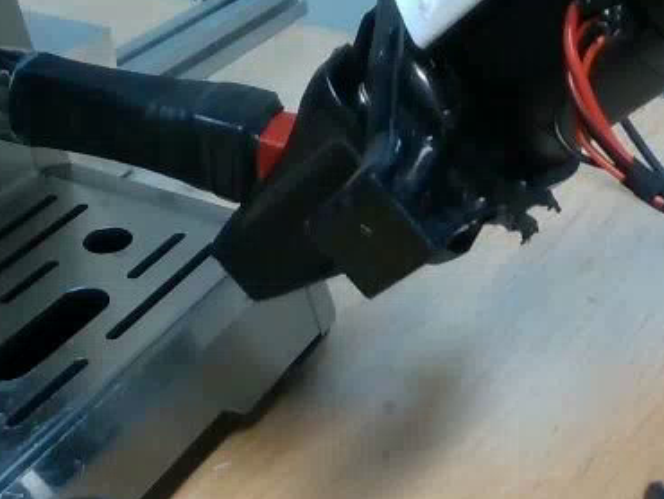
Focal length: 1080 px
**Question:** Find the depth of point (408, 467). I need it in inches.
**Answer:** Roughly 15.5 inches from the viewpoint.

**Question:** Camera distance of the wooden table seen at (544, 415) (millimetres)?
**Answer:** Estimated at 416 millimetres.

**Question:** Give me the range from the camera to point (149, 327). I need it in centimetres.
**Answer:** That's 37.7 centimetres.

